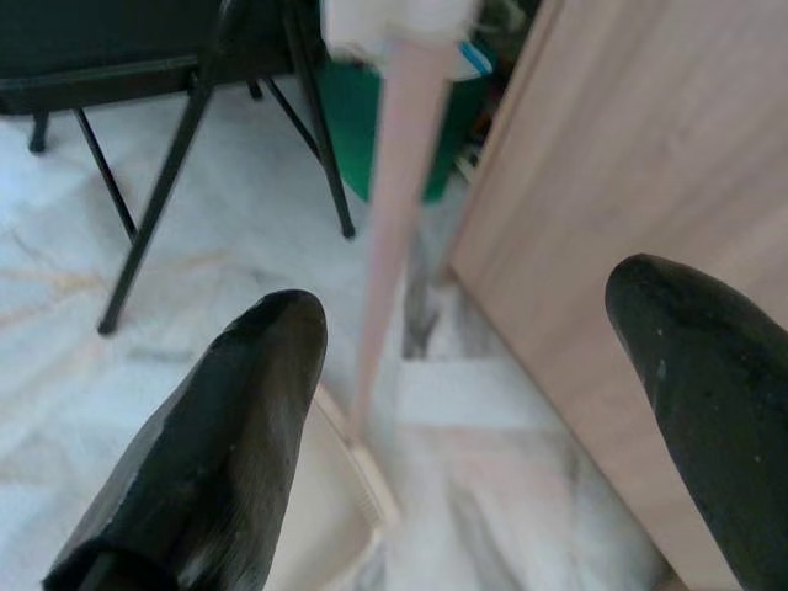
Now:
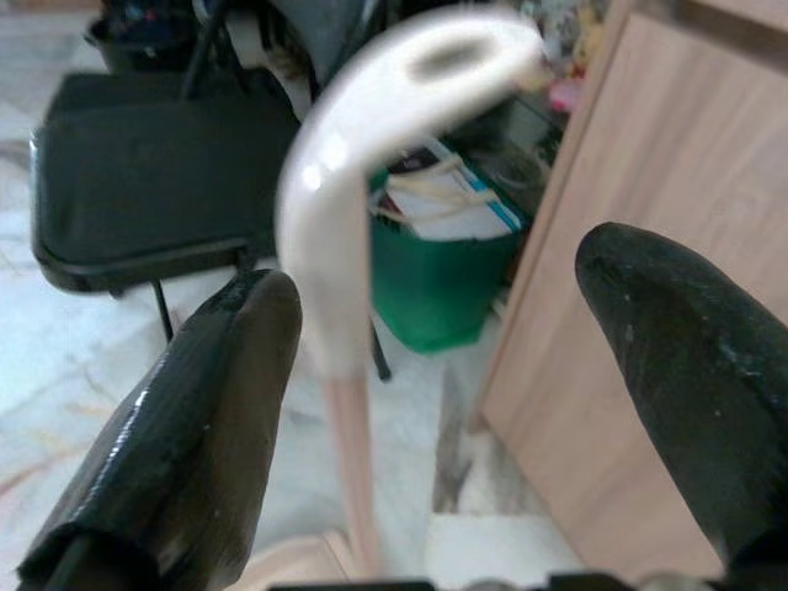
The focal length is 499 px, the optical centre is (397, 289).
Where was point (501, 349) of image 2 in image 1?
[476, 194]
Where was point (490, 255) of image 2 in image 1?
[460, 101]
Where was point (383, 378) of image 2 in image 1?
[347, 236]
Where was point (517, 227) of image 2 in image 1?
[488, 71]
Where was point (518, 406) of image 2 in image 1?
[490, 253]
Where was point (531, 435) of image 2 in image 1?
[501, 280]
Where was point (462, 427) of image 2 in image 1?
[428, 283]
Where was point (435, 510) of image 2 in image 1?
[405, 357]
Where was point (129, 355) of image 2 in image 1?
[64, 216]
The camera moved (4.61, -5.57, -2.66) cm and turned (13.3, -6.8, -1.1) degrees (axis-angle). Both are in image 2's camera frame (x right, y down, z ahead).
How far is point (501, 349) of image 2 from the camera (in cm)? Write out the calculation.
Same point in image 1: (476, 194)
Lens distortion: small
With the camera's turn undone = (476, 194) rotated by (-13.3, 6.8, 1.1) degrees = (537, 312)
Disparity in y = 312 - 349 = -37 px
Pixels from centre = 312 - 289 = 23 px
Depth = (focal length * move down - pixels from centre * move ahead) / disparity = (499 * (-5.57) - 23 * (-2.66)) / (-37) = (-2779.43 - (-61.18)) / (-37) = -2718.25 / (-37) = 73.5 cm
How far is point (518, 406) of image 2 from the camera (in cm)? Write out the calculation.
Same point in image 1: (490, 253)
Lens distortion: small
With the camera's turn undone = (490, 253) rotated by (-13.3, 6.8, 1.1) degrees = (554, 373)
Disparity in x = 554 - 518 = 36 px
Pixels from centre = 554 - 397 = 157 px
Depth = (focal length * move right - pixels from centre * move ahead) / disparity = (499 * 4.61 - 157 * (-2.66)) / 36 = (2300.39 - (-417.62)) / 36 = 2718.01 / 36 = 75.5 cm
